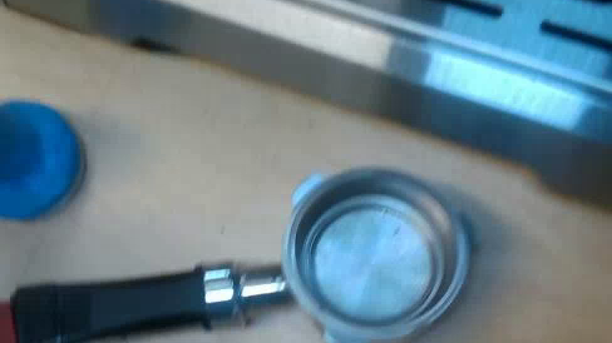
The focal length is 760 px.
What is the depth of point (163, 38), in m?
0.290
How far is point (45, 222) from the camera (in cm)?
31.3
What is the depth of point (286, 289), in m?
0.271
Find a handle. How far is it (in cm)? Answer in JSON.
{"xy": [55, 316], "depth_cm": 27.4}
